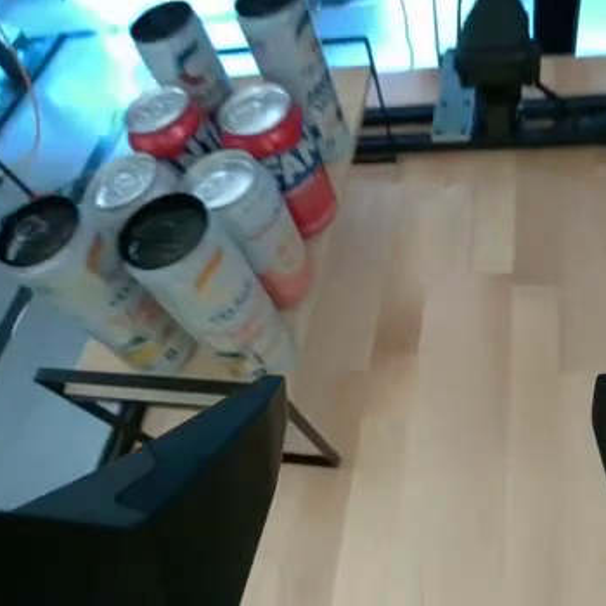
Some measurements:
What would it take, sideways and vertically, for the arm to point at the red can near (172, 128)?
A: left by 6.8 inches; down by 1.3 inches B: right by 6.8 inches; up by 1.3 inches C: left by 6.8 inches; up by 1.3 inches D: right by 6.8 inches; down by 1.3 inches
C: left by 6.8 inches; up by 1.3 inches

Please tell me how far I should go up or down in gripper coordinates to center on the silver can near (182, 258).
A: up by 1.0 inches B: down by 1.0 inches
B: down by 1.0 inches

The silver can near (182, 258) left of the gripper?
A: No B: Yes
B: Yes

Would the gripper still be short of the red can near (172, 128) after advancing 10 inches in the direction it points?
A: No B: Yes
B: Yes

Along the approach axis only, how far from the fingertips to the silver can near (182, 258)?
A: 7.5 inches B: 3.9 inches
A: 7.5 inches

